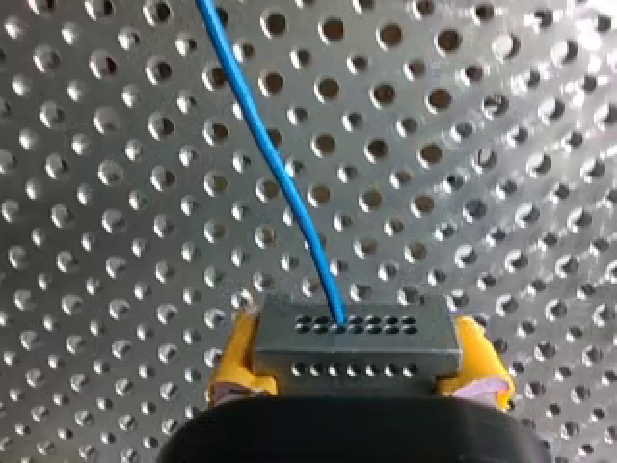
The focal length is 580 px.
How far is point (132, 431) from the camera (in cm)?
26.5
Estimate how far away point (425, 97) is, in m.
0.205
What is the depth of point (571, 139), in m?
0.210
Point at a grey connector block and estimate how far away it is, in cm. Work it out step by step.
Pixel: (378, 355)
Endpoints: (253, 345), (457, 345)
Apparent size = 457 - 253 = 204 px
Physical size ≈ 3.8 cm
Distance = focal length × physical size / apparent size = 580 × 3.8 / 204 = 10.8 cm
